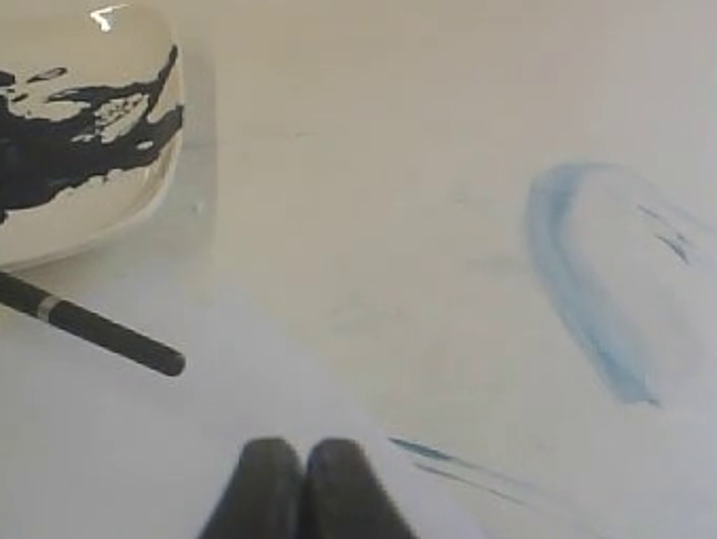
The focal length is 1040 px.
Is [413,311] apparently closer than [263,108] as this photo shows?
Yes

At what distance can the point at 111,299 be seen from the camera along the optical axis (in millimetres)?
384

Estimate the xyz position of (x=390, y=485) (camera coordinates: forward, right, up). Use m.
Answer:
(0.319, 0.009, -0.065)

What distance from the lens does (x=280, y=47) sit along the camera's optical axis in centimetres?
55.9

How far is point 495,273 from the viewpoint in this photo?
0.406m

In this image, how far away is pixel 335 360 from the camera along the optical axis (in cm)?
36.2

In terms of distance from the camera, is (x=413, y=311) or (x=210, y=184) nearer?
(x=413, y=311)

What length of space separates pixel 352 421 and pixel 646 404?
0.097 m

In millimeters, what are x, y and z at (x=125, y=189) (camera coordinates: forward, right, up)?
(435, -99, 34)

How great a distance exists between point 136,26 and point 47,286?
21.5 cm

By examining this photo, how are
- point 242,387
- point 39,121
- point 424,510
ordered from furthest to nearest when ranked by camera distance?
point 39,121 > point 242,387 > point 424,510

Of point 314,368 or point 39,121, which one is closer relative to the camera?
point 314,368

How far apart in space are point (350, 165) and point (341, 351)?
0.125 meters

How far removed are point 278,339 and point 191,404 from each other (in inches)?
1.70

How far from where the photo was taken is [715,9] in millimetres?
611

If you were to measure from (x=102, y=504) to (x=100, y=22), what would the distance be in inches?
13.08

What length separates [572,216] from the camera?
1.436ft

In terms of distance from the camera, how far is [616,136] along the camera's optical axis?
49.3 cm

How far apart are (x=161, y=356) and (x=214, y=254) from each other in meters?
0.071

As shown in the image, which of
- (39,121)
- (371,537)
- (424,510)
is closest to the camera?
(371,537)

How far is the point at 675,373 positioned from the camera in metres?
0.365

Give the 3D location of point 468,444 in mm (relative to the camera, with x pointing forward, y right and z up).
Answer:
(334, 34, -55)

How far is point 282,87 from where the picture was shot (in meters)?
0.522
